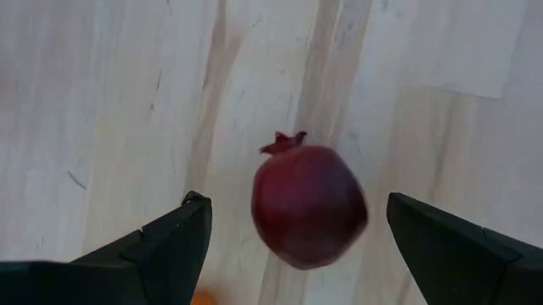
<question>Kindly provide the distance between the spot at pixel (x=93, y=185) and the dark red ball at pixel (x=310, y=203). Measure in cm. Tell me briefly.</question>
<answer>Best guess: 11 cm.</answer>
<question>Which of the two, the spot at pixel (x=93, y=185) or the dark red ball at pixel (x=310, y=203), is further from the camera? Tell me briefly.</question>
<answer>The spot at pixel (x=93, y=185), I'd say.</answer>
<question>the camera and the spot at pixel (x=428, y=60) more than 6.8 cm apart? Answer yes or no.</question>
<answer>yes</answer>
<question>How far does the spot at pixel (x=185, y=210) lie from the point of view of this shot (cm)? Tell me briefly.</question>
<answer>The camera is 9 cm from the spot at pixel (x=185, y=210).</answer>
